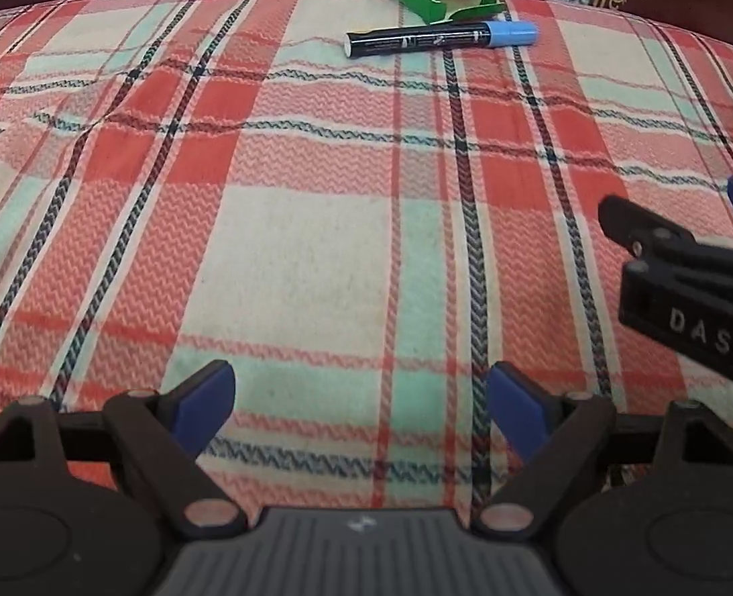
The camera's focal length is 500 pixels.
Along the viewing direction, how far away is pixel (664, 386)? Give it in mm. Approximately 168 millimeters.
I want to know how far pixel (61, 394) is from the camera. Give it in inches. That's 6.0 inches.
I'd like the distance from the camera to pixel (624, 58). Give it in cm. Pixel (624, 58) sits about 29.4 centimeters away.
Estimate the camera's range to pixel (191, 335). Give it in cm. 17.2 centimeters or so.
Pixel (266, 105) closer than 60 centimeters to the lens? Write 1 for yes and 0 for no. 1
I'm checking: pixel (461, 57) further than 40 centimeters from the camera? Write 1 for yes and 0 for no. 0
